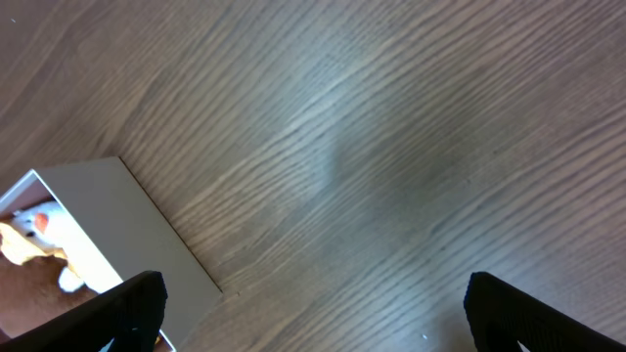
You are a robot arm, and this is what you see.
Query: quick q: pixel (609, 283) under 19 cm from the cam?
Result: nope
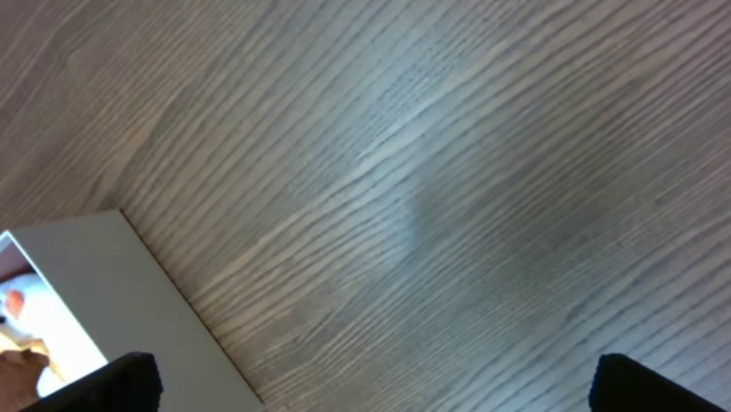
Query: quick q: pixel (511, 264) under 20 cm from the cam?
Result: nope
